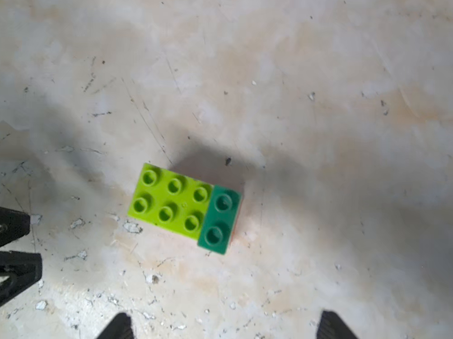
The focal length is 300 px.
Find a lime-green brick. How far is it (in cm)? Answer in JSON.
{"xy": [171, 198], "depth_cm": 17.5}
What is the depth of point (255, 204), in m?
0.223
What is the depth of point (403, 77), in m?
0.232
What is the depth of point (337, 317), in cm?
8.8
